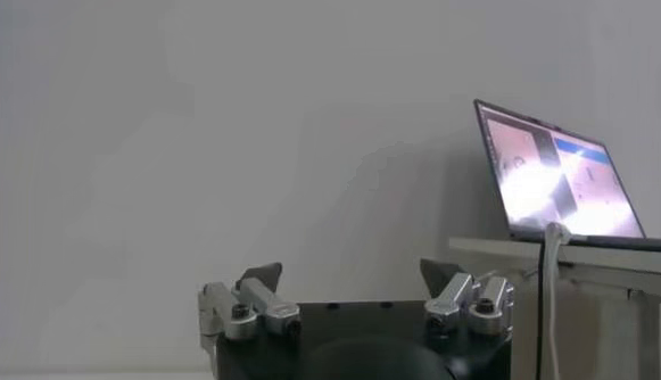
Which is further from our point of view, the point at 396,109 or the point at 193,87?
the point at 396,109

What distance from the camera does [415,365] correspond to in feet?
0.383

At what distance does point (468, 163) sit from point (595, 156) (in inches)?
10.74

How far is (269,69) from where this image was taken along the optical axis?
0.593 m

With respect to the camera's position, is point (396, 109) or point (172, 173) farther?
point (396, 109)

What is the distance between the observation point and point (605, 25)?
865mm

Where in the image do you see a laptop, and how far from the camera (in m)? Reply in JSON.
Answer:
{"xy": [556, 176], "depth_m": 0.645}

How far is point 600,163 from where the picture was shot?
28.72 inches

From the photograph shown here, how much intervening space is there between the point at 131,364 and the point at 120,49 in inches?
16.74

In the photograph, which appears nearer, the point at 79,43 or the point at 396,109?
the point at 79,43

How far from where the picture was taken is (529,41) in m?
0.783

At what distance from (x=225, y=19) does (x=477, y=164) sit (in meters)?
0.513

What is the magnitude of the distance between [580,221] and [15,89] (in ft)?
2.792

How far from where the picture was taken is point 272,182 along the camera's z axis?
1.917 ft

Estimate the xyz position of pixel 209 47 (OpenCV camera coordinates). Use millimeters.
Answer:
(-180, -214, 564)

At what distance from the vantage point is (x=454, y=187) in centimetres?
69.7

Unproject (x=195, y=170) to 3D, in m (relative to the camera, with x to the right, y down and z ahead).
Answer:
(-0.196, -0.029, 0.548)

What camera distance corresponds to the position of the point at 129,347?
49.7 centimetres
